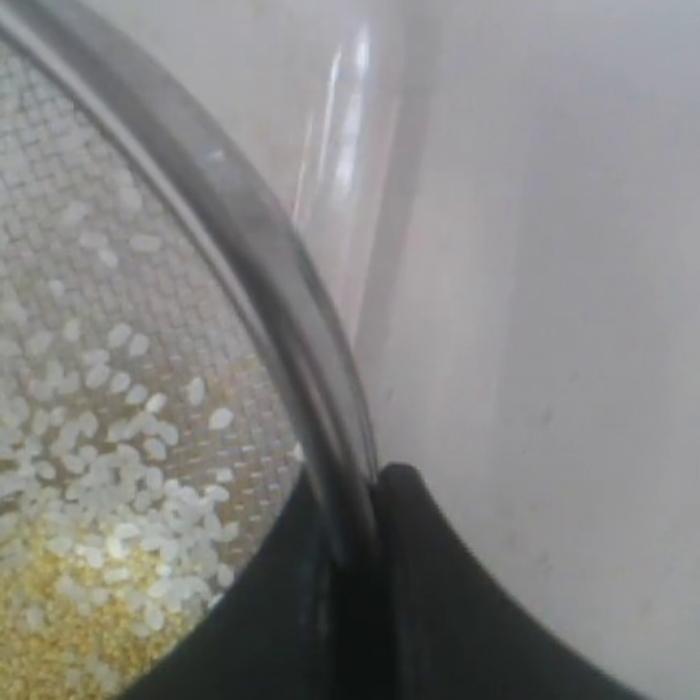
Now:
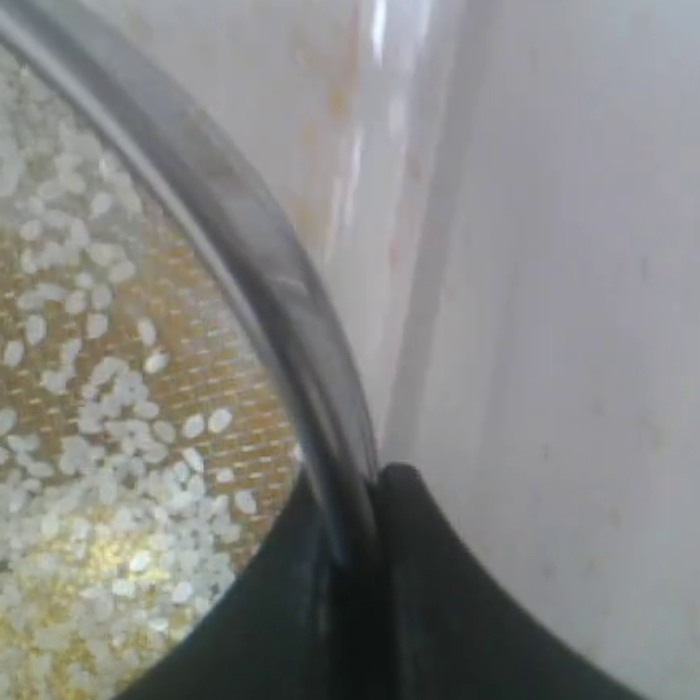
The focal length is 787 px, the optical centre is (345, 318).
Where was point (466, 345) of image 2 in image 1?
hidden
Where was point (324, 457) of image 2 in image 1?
moved
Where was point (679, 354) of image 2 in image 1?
[606, 518]
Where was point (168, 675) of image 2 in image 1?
on the gripper
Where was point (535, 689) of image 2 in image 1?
on the gripper
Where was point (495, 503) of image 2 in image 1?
hidden
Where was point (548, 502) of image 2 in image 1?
hidden
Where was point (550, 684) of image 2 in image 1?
on the gripper
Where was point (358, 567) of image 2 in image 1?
on the gripper
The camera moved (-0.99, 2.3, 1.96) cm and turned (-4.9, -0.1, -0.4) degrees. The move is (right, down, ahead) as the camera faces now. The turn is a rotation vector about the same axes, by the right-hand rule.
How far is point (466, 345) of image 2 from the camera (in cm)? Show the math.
Match in image 1: hidden, so can't triangulate
Estimated depth ~ 17.0 cm
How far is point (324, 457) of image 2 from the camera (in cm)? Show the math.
Match in image 1: it moved, so can't triangulate
Estimated depth ~ 9.2 cm
